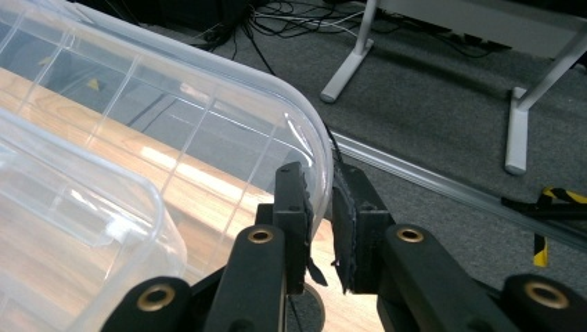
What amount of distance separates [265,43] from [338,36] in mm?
385

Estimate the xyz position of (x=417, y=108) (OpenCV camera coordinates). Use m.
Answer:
(0.539, -0.248, 1.299)

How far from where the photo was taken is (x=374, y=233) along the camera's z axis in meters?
0.076

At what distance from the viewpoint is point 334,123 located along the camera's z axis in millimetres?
1226

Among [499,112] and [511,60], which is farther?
[511,60]

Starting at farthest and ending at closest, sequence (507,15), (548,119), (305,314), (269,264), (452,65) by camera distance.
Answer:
(452,65) → (548,119) → (507,15) → (305,314) → (269,264)

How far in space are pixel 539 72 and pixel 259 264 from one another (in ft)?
6.342

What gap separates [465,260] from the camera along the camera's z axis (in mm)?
942

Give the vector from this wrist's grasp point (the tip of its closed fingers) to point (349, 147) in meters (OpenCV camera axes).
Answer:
(0.210, -0.079, 1.053)

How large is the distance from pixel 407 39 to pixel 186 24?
1121mm

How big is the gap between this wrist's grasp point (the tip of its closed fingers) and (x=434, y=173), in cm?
112.7

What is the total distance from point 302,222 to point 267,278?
2.4cm

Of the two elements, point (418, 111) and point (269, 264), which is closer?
point (269, 264)

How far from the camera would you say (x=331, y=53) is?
1.476m

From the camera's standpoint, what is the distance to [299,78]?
1.365 metres

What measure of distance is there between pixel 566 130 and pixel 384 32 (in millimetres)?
941

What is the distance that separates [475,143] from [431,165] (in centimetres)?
24.2

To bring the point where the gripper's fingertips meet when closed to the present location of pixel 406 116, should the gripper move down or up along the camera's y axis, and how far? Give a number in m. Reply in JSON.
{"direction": "up", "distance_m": 0.214}

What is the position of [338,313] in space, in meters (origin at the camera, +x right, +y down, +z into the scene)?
(0.036, 0.115, 0.234)

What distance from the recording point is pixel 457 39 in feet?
5.241

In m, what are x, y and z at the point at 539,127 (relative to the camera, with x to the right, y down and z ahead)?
(1.053, -0.163, 1.276)

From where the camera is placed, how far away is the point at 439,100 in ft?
4.378

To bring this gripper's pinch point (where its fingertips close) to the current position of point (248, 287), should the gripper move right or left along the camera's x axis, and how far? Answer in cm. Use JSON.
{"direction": "left", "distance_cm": 1.7}

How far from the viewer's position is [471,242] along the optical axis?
974mm

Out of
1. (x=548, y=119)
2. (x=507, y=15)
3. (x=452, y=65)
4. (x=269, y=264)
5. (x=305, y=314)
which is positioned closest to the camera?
(x=269, y=264)

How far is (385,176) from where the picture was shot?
110.1cm
